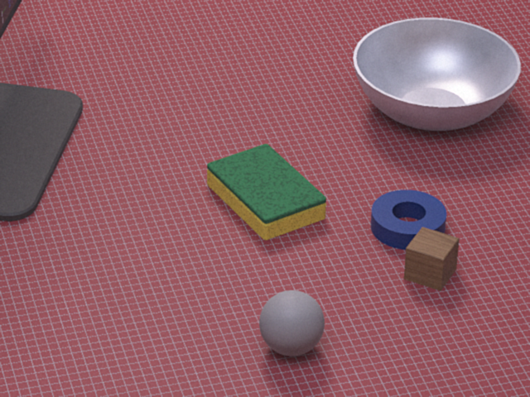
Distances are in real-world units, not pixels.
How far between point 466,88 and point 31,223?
1.606 ft

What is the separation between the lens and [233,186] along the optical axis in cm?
199.3

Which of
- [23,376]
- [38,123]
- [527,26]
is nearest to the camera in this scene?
[23,376]

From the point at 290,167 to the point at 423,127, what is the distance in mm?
156

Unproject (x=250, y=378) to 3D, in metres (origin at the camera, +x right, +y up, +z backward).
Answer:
(-0.012, -0.155, -1.809)

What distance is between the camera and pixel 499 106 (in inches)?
82.57

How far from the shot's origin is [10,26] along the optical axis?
7.443 feet

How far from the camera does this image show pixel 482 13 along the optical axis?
2311mm

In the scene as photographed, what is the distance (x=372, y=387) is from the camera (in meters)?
1.803

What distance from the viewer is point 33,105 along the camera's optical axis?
212.6cm

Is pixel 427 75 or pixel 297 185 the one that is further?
pixel 427 75

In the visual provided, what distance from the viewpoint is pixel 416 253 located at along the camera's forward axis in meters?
1.901

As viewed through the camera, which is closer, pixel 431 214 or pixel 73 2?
pixel 431 214

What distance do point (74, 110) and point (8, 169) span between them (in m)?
0.118

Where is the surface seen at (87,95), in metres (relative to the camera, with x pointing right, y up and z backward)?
(-0.182, 0.106, -2.162)

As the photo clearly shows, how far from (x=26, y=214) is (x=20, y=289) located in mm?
107

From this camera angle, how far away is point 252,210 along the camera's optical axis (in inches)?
77.42
